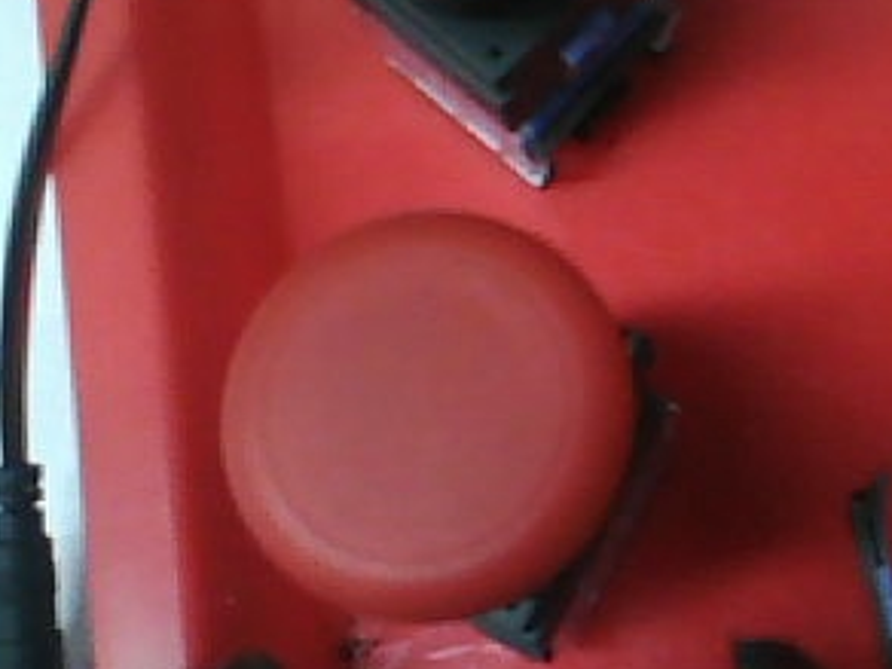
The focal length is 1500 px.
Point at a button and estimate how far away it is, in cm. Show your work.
Location: (432, 407)
Opposite edges: (224, 416), (636, 416)
Span in pixels = 636 − 224 = 412 px
Physical span ≈ 3.8 cm
Depth = focal length × physical span ÷ span in pixels = 1500 × 3.8 ÷ 412 = 13.8 cm
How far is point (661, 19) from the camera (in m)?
0.21
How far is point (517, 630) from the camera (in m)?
0.17
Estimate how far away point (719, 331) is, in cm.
21.5
